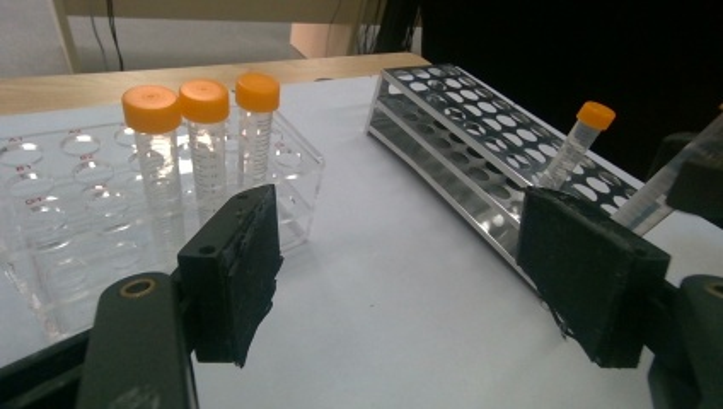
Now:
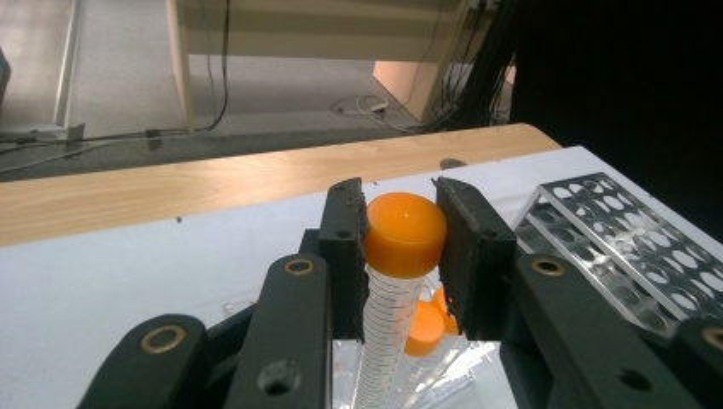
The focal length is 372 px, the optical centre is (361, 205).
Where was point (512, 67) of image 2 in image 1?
[418, 27]
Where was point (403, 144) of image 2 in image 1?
[276, 66]
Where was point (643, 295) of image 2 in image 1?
[473, 157]
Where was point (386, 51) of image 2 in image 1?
[295, 13]
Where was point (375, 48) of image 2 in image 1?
[284, 10]
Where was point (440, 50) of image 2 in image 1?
[350, 10]
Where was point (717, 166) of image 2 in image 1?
[590, 96]
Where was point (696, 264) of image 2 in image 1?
[515, 124]
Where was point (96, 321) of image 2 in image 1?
out of view
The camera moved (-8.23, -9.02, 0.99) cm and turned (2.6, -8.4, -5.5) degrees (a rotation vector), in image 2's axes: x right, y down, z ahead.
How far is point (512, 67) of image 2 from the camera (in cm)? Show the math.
Same point in image 1: (418, 27)
Lens distortion: small
Without the rotation = (418, 27) rotated by (-2.6, 8.4, 5.5) degrees = (490, 50)
Shift in x = 490 − 512 = -22 px
Pixels from centre = 490 − 361 = 129 px
Depth = (focal length × move right − pixels from centre × move ahead) ÷ shift = (372 × (-8.23) − 129 × 0.99) ÷ (-22) = (-3061.56 − 127.71) ÷ (-22) = -3189.27 ÷ (-22) = 145.0 cm
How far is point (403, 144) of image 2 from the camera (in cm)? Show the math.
Same point in image 1: (276, 66)
Lens distortion: small
Without the rotation = (276, 66) rotated by (-2.6, 8.4, 5.5) degrees = (345, 83)
Shift in y = 83 − 144 = -61 px
Pixels from centre = 83 − 205 = -122 px
Depth = (focal length × move down − pixels from centre × move ahead) ÷ shift = (372 × (-9.02) − (-122) × 0.99) ÷ (-61) = (-3355.44 − (-120.78)) ÷ (-61) = -3234.66 ÷ (-61) = 53.0 cm
